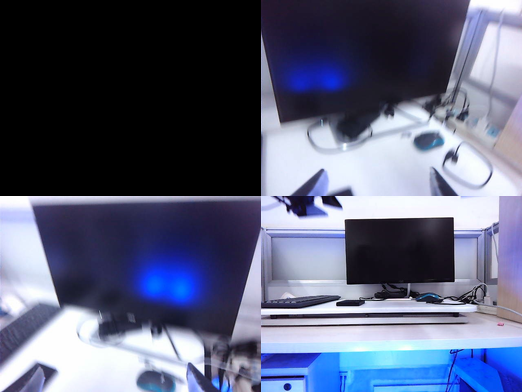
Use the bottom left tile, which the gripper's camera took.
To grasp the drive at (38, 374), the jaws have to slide left.
